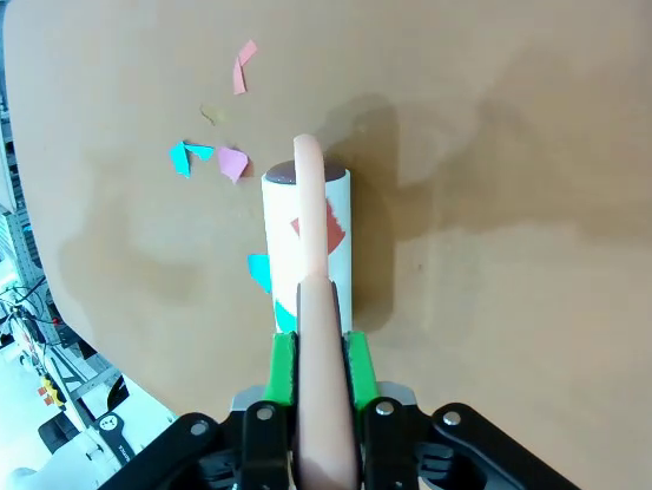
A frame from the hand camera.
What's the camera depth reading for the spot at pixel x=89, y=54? 0.360 m
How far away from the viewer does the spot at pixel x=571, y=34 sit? 0.143 m
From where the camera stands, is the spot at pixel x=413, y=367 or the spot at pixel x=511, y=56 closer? The spot at pixel x=511, y=56
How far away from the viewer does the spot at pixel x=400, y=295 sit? 0.240 m
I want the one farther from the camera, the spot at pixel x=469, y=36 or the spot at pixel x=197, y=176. The spot at pixel x=197, y=176
